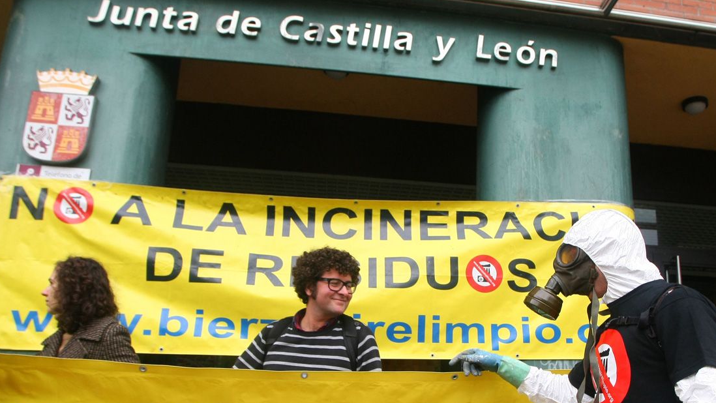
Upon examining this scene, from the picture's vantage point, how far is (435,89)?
5.79 metres

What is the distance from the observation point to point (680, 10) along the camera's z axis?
204 inches

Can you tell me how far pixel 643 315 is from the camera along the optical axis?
2173mm

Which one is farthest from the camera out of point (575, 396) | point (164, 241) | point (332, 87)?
point (332, 87)

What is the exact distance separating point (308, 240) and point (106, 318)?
3.92 ft

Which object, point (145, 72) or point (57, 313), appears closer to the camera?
point (57, 313)

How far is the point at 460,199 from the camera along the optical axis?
6820mm

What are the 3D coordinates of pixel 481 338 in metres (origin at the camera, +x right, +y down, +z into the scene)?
(0.72, 0.80, 3.55)

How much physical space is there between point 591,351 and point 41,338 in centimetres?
295

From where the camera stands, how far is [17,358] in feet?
9.61

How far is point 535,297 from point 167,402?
1789 millimetres

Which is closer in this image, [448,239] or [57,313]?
[57,313]

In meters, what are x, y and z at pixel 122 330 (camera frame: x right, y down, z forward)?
(-1.17, 0.65, 3.05)

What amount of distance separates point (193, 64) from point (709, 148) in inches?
234

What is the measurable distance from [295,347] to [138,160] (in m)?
2.12

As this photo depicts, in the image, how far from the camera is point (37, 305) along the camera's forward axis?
11.5ft

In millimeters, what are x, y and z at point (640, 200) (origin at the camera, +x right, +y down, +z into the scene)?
(3284, -11, 7055)

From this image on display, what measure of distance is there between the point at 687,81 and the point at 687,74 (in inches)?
6.6

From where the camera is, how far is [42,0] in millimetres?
4599

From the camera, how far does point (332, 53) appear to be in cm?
479

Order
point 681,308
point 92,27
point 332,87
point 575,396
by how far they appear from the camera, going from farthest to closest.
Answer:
point 332,87 > point 92,27 > point 575,396 > point 681,308

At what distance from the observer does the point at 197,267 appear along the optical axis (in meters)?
3.57

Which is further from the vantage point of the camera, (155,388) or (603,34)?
(603,34)
